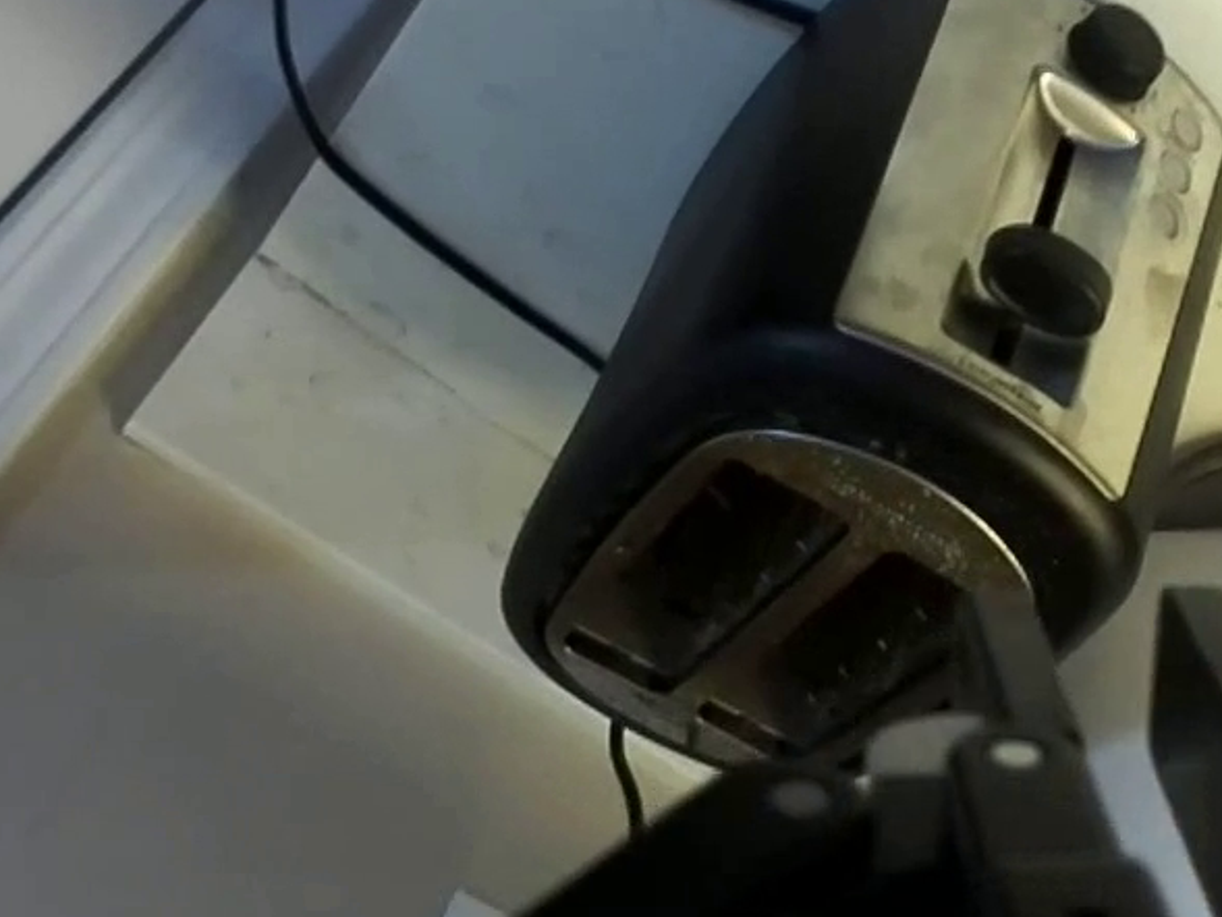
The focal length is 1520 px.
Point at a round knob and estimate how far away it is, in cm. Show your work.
Location: (1046, 281)
Edges: (990, 234), (1100, 322)
Size in pixels = sqrt((1100 - 990)**2 + (322 - 234)**2) = 141 px
True size ~ 3.7 cm
Distance = focal length * true size / size in pixels = 1520 * 3.7 / 141 = 39.9 cm
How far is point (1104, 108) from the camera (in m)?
0.44
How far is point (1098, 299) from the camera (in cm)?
39.3
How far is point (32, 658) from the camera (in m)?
0.61
